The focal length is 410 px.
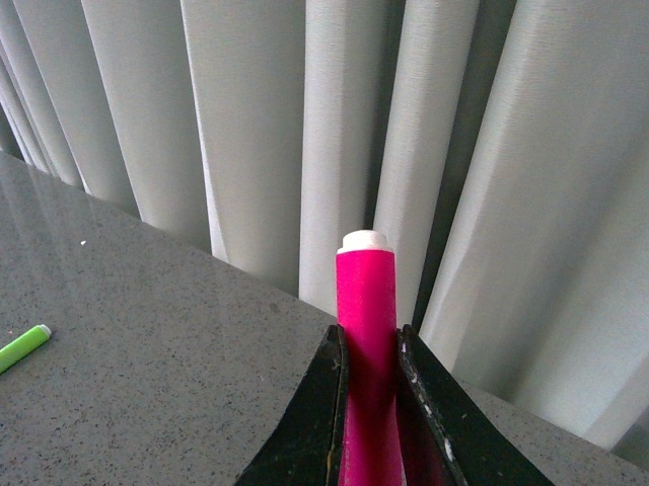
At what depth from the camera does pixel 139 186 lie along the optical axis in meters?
0.494

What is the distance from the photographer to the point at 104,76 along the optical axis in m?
0.417

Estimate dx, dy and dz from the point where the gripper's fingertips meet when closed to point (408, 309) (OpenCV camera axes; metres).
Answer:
(0.067, 0.033, 0.263)

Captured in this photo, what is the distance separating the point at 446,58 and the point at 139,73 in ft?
1.046

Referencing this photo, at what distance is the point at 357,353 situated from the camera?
9.2cm

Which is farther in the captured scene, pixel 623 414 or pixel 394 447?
pixel 623 414

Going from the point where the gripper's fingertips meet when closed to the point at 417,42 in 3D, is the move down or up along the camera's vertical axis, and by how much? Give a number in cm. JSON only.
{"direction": "up", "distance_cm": 13.8}

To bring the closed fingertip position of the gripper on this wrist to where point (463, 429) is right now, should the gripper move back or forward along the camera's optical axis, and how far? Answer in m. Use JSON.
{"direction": "back", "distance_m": 0.036}

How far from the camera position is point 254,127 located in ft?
1.177

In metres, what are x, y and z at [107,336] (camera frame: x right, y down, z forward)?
(-0.199, 0.082, 0.368)

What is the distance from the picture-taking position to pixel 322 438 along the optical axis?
0.063 metres

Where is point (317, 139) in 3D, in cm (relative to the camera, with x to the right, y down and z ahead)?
(-0.5, -8.0, 29.7)

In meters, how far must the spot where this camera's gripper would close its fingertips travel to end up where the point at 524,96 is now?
0.181

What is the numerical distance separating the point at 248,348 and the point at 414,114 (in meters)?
0.248

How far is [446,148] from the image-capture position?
272mm

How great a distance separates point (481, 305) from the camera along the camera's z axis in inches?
12.82

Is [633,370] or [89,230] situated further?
[89,230]

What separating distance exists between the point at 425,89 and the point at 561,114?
0.079m

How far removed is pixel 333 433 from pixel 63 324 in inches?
15.80

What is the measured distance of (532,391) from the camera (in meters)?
0.365

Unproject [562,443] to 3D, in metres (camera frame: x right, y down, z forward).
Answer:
(0.186, 0.154, 0.313)

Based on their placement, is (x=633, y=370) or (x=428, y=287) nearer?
(x=633, y=370)

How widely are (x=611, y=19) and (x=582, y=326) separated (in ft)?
0.686

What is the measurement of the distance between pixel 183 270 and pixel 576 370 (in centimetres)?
38.7

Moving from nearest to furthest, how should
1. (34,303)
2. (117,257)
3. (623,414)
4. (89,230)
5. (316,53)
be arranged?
(316,53) < (623,414) < (34,303) < (117,257) < (89,230)

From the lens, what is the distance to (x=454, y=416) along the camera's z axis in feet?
0.221

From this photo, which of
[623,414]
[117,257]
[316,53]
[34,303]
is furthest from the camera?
[117,257]
